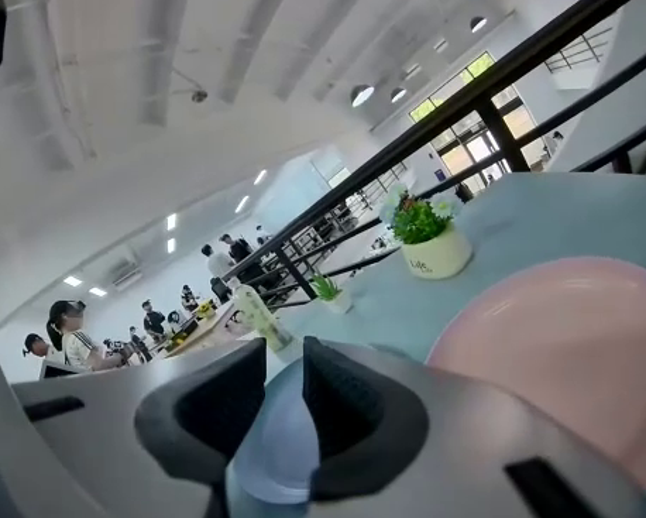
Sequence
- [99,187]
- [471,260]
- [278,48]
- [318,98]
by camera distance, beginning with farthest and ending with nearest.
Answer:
1. [318,98]
2. [278,48]
3. [99,187]
4. [471,260]

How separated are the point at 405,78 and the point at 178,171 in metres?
5.638

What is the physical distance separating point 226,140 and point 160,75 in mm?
1439

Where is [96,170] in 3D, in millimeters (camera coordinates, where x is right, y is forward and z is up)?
(-2791, 1617, 1062)

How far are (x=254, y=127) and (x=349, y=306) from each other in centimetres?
395.6

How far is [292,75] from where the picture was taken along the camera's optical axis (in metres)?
3.210

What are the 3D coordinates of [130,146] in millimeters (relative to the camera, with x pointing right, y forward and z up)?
(-2579, 1933, 1508)

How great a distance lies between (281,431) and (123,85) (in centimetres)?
315.8

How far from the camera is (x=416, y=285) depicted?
1.343 feet

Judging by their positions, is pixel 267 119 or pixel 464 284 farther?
pixel 267 119

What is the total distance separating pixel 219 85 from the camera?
2456 millimetres

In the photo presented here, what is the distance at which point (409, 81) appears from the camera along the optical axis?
4.287 m

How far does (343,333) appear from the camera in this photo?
427 mm

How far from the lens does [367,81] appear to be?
4166mm

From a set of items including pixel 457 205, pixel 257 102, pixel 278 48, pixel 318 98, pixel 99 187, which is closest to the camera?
pixel 457 205

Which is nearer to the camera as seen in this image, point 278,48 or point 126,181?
point 126,181

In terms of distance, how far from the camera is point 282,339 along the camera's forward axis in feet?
1.677

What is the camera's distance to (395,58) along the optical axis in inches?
144.32

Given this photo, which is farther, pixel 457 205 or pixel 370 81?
pixel 370 81

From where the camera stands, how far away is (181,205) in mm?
2309

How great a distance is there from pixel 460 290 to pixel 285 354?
384 millimetres

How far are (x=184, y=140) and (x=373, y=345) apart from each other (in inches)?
139.10

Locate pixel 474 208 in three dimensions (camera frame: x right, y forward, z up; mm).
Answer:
(384, 484, 117)
